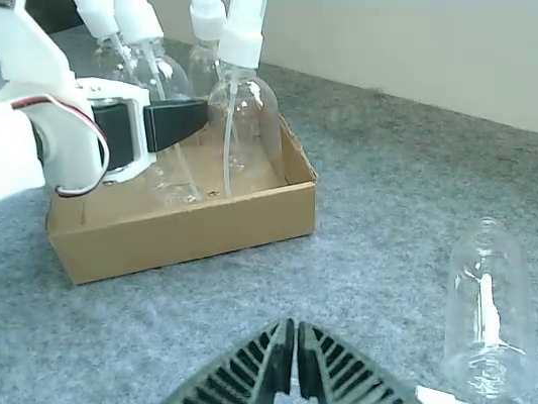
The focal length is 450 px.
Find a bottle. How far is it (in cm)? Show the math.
Pixel: (243, 110)
Edges: (208, 101), (274, 93)
Size in the image = sqrt((274 - 208)^2 + (101 - 93)^2) = 66 px
Real size: about 3.9 cm
Depth = focal length * real size / size in the image = 450 * 3.9 / 66 = 26.6 cm
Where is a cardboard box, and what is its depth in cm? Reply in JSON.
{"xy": [116, 231], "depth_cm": 25.0}
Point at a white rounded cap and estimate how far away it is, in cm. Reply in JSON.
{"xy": [212, 20], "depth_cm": 28.6}
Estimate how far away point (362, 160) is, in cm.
37.5
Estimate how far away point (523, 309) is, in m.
0.257
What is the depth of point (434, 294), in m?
0.266
